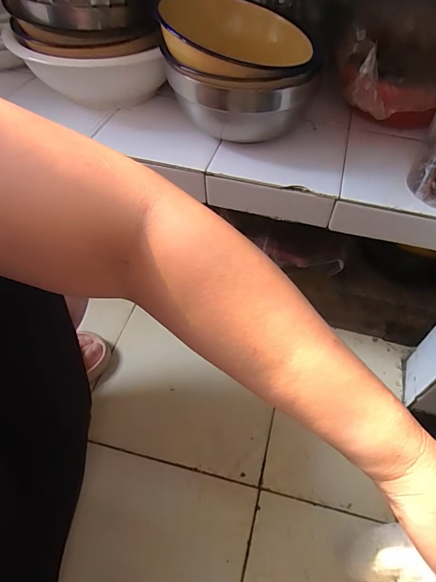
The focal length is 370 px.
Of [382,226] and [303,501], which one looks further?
[303,501]

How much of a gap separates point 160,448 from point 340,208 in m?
0.439

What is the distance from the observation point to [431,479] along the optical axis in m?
0.181

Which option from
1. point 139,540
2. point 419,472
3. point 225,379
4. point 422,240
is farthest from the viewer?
point 225,379

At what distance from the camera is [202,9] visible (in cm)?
42.8

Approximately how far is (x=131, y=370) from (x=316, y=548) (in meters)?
0.388

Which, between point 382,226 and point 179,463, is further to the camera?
point 179,463

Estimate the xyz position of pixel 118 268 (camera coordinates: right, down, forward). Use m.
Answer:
(-0.058, -0.013, 0.223)

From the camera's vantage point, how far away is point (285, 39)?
1.406ft

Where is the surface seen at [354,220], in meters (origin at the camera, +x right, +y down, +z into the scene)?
(0.156, -0.080, 0.409)

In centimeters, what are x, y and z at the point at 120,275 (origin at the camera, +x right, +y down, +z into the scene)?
(-5.8, -0.9, 22.7)

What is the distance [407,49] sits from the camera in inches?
18.54

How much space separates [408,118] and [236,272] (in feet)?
1.178

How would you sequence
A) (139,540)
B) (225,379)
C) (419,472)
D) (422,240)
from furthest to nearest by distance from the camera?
1. (225,379)
2. (139,540)
3. (422,240)
4. (419,472)

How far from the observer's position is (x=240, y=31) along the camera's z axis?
43.4 cm

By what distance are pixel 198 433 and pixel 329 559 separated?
0.242m

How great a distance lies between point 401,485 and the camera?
18.7 cm

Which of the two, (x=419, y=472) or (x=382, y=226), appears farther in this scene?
(x=382, y=226)

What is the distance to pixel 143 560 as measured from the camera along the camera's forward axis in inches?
19.79

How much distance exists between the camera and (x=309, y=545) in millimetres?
483

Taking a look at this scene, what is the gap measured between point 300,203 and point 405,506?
0.311 meters

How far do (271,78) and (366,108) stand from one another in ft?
0.404

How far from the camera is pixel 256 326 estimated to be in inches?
8.00
